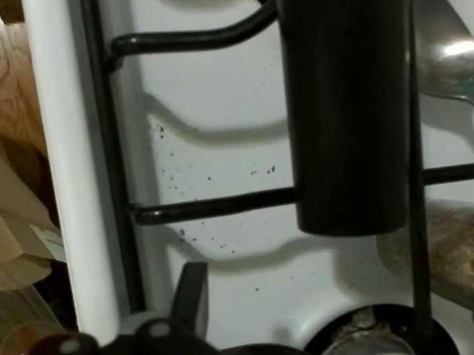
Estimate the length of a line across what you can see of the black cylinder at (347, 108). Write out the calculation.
Physical size ~ 3.7 cm
Opposite edges: (287, 109), (407, 108)
Size in the image = sqrt((407 - 287)**2 + (109 - 108)**2) = 120 px
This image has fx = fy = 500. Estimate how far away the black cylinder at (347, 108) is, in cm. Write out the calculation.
Depth = focal length * physical size / size in the image = 500 * 3.7 / 120 = 15.4 cm
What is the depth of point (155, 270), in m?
0.226
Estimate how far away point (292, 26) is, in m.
0.152
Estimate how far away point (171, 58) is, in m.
0.217
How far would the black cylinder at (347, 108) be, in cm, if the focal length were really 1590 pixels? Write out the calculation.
Depth = focal length * physical size / size in the image = 1590 * 3.7 / 120 = 49.0 cm
